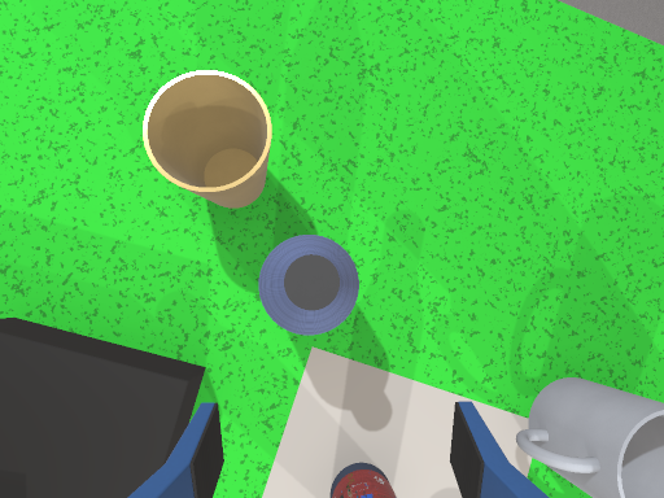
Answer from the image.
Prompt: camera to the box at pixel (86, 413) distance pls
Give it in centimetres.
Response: approx. 30.6 centimeters

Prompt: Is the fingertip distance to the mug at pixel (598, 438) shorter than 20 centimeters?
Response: no

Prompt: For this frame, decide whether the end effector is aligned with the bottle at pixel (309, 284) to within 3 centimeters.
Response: yes

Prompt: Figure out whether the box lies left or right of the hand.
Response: left

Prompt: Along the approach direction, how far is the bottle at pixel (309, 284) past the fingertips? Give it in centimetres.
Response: approx. 10.8 centimeters

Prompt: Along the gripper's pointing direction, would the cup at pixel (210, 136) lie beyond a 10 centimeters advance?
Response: yes

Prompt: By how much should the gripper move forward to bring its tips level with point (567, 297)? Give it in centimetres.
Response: approx. 27.6 centimeters

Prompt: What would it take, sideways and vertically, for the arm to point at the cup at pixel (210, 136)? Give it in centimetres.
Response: left by 10.7 centimeters / up by 7.1 centimeters

